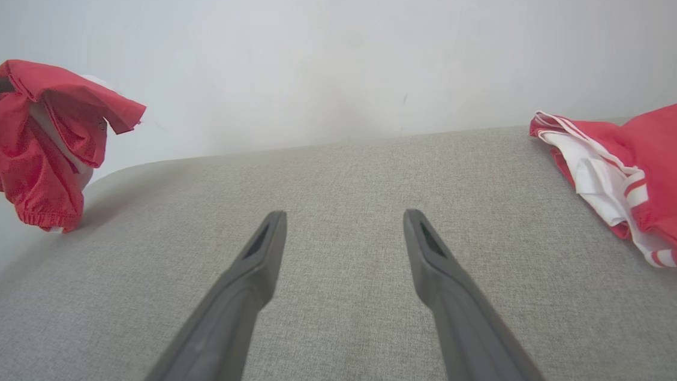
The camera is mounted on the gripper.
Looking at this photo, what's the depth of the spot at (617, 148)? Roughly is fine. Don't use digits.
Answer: twenty-one centimetres
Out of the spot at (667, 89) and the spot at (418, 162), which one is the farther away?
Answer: the spot at (667, 89)
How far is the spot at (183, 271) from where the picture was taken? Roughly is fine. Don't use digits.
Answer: twenty-five centimetres
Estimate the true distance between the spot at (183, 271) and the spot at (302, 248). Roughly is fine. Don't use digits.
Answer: ten centimetres
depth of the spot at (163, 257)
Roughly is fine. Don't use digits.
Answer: twenty-seven centimetres
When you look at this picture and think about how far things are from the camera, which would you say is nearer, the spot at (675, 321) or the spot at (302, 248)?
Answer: the spot at (675, 321)
